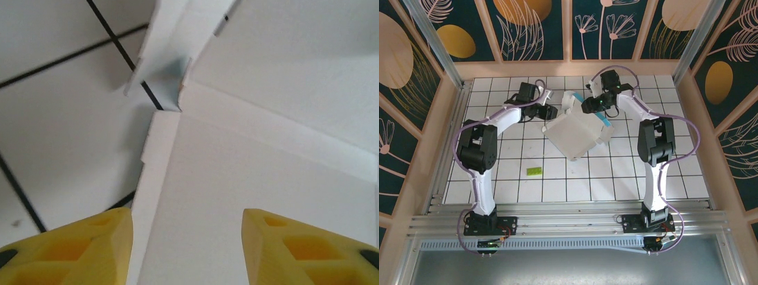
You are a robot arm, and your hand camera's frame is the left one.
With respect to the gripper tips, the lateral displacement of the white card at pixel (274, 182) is 7 centimeters right.
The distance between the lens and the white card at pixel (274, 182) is 21 centimeters.
